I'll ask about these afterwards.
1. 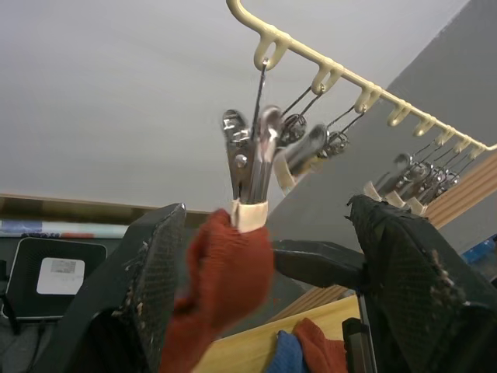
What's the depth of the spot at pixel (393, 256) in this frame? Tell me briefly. The depth is 77 mm.
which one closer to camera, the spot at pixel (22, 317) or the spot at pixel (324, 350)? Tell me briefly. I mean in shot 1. The spot at pixel (324, 350) is closer to the camera.
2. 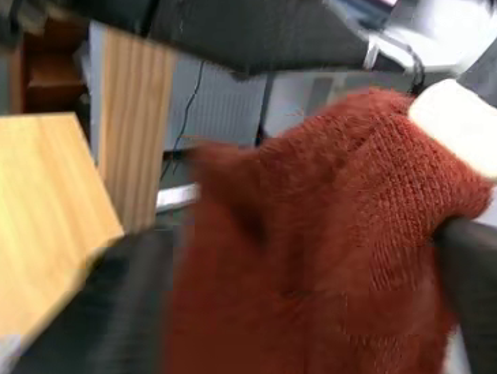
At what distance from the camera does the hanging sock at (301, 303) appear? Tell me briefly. 106 mm, roughly.
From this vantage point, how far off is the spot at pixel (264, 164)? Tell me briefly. 110 mm.
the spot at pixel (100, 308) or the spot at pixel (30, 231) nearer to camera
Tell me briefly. the spot at pixel (100, 308)
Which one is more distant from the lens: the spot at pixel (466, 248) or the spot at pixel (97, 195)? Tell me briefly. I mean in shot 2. The farther one is the spot at pixel (97, 195).
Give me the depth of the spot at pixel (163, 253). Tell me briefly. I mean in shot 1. Looks like 78 mm.
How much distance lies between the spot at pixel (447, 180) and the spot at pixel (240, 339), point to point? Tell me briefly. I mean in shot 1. I get 243 mm.
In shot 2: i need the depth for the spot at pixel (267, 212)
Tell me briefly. Around 111 mm.
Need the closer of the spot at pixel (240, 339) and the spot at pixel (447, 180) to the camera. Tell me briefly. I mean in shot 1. The spot at pixel (447, 180) is in front.
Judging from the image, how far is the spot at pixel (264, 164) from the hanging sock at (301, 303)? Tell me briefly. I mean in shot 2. I get 29 mm.
